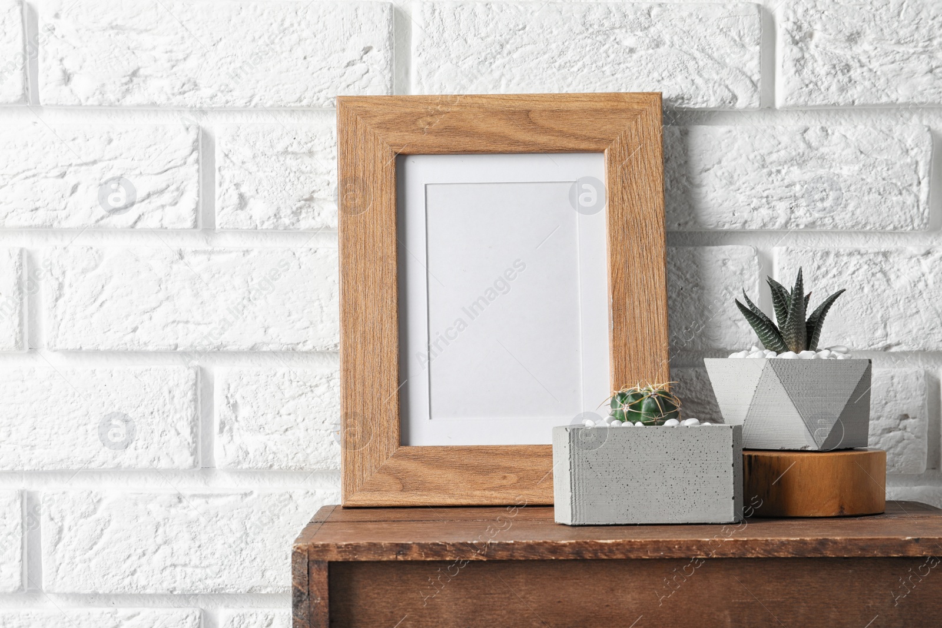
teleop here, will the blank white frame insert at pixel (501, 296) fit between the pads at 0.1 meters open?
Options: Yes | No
No
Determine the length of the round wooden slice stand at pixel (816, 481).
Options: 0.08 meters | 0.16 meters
0.08 meters
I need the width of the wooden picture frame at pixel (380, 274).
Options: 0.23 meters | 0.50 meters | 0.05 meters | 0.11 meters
0.23 meters
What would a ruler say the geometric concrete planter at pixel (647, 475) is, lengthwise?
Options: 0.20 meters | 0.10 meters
0.10 meters
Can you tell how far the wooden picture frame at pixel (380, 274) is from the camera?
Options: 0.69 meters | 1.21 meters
0.69 meters
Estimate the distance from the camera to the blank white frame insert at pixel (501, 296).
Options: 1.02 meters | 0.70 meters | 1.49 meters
0.70 meters
